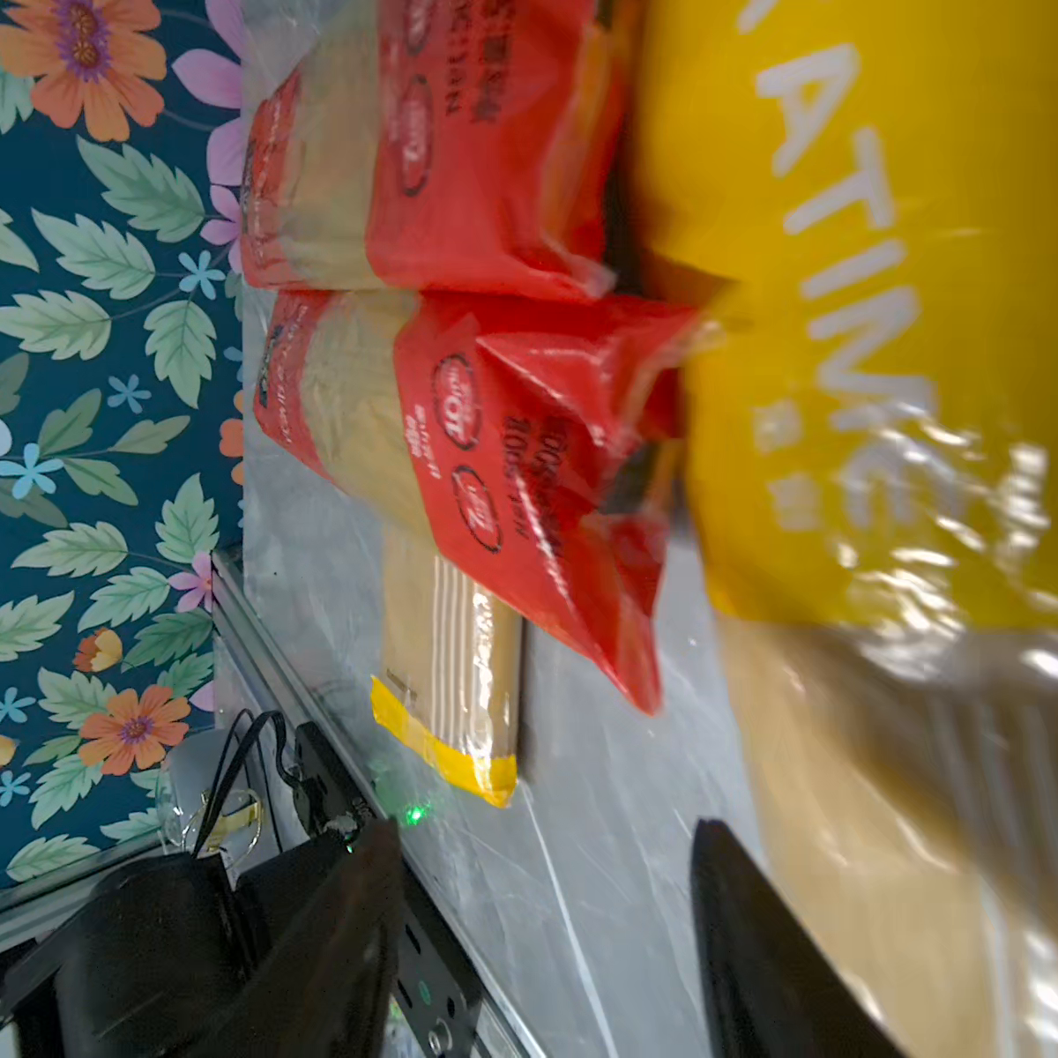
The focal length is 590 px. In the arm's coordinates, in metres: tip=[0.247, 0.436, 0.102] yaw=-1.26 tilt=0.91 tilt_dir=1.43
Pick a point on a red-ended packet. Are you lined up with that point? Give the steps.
Red-ended packet: at (462, 406)
Going straight down, the gripper lands at: (533, 848)
Gap right in the picture ≈ -0.042 m
Gap up in the picture ≈ 0.067 m
Picture right, in the arm's axes = (cos(yaw), sin(yaw)) = (cos(-1.26), sin(-1.26)) = (0.306, -0.952)
Picture up, in the arm's axes = (-sin(yaw), cos(yaw)) = (0.952, 0.306)
Move = gap right * picture right + gap up * picture up = -0.042 * (0.306, -0.952) + 0.067 * (0.952, 0.306) = (0.051, 0.060) m
New position = tip + move = (0.247, 0.436) + (0.051, 0.060) = (0.298, 0.496) m
Length of the move = sqrt(0.051^2 + 0.060^2) = 0.079 m
Lined up (within 0.02 m)? 0.079 >= 0.02, so no
